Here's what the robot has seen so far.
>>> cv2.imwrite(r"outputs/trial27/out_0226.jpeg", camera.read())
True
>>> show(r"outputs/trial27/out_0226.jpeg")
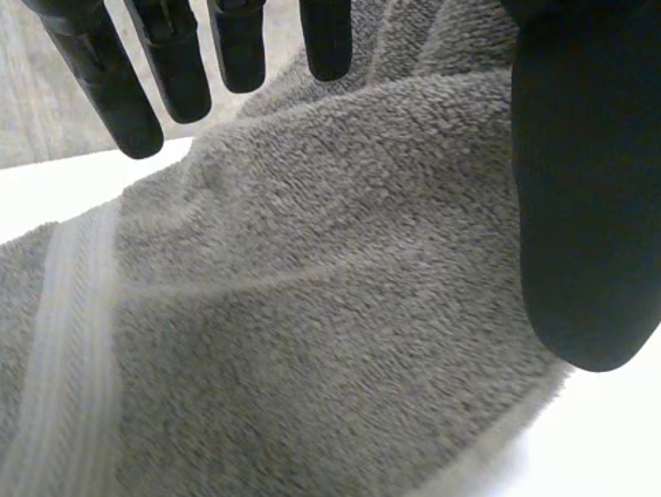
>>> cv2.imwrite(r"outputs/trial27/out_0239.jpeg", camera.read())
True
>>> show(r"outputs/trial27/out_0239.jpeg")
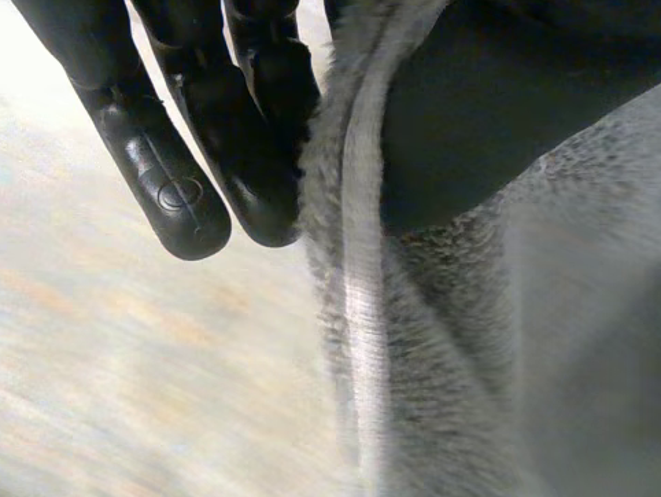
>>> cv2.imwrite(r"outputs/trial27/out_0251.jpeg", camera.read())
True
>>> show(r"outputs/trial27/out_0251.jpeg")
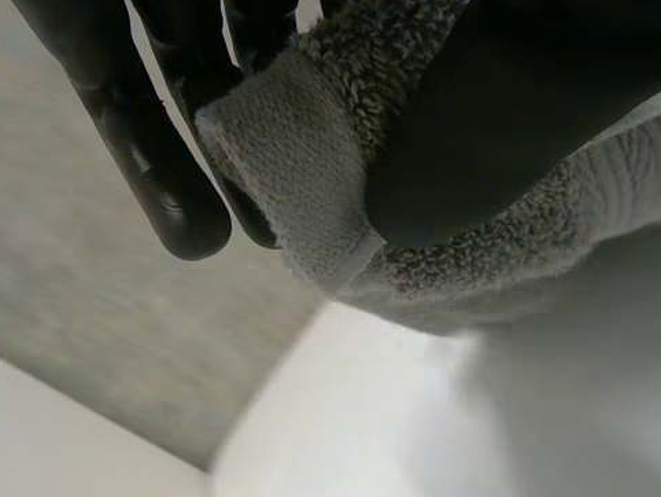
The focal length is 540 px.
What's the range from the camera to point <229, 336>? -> 68.2 cm.
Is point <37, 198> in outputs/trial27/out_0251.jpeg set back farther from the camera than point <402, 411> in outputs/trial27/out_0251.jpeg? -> Yes.
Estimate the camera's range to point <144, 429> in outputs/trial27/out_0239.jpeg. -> 60.3 cm.
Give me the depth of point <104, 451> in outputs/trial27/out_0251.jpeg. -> 58.2 cm.
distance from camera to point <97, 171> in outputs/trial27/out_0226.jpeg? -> 61.3 cm.
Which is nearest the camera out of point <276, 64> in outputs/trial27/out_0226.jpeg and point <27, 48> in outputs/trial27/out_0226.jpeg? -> Point <27, 48> in outputs/trial27/out_0226.jpeg.
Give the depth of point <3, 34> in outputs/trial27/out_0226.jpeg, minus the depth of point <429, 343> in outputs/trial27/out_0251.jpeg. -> 15.9 cm.
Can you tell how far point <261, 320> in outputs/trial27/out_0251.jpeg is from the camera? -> 68.9 cm.
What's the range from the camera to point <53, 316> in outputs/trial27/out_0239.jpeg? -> 62.1 cm.
